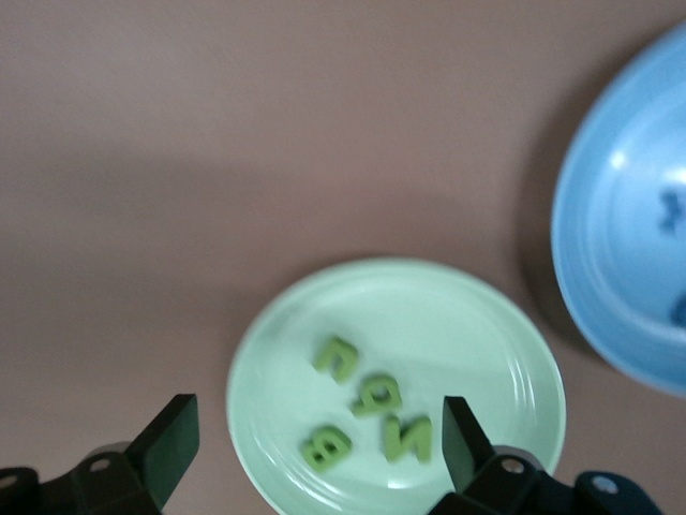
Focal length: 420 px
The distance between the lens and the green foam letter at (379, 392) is 26 cm.
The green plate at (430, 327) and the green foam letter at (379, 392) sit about 5 cm from each other.
